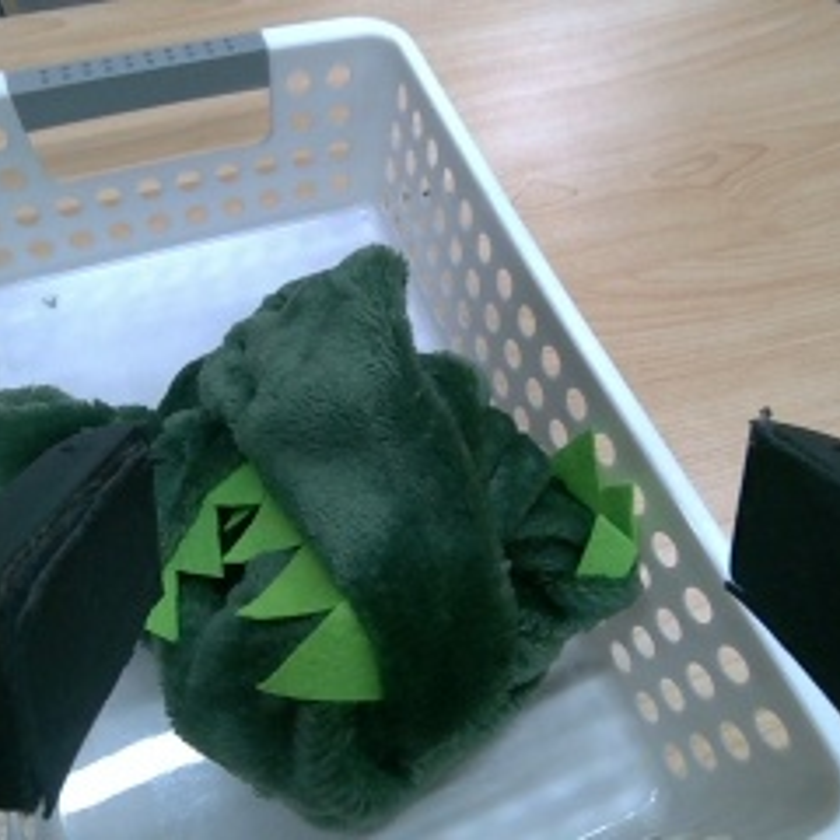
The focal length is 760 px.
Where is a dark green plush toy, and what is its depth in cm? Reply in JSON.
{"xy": [397, 554], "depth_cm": 12.6}
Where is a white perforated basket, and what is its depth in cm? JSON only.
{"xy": [26, 278], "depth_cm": 27.3}
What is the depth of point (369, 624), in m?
0.122
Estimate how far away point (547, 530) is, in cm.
17.2
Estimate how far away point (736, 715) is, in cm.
16.5
